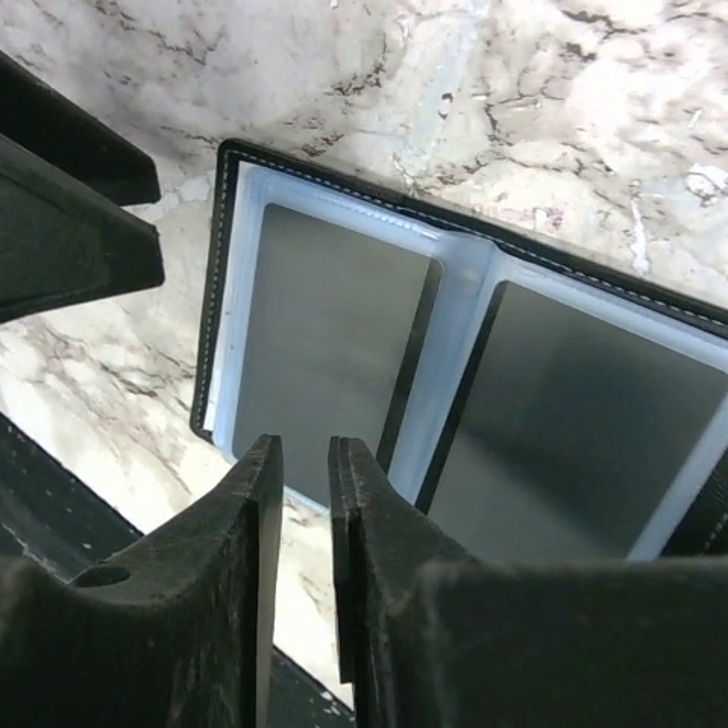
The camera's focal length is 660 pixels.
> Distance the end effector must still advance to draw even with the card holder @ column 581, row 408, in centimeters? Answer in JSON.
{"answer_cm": 0.9}
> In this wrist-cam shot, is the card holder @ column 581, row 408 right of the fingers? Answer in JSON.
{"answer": true}
